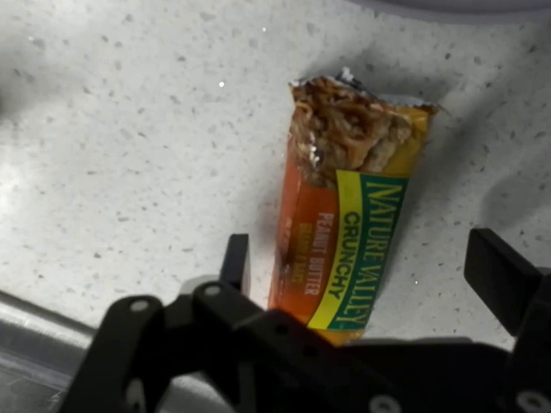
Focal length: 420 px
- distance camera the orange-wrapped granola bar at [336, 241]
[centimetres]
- Approximately 14.7 cm.
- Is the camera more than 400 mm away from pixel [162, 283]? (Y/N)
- N.
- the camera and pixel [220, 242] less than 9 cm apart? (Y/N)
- N.
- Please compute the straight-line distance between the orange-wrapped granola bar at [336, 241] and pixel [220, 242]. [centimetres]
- Best guess: 5.3 cm.
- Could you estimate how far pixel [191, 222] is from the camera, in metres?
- Around 0.170 m.
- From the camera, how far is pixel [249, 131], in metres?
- Close to 0.154 m.
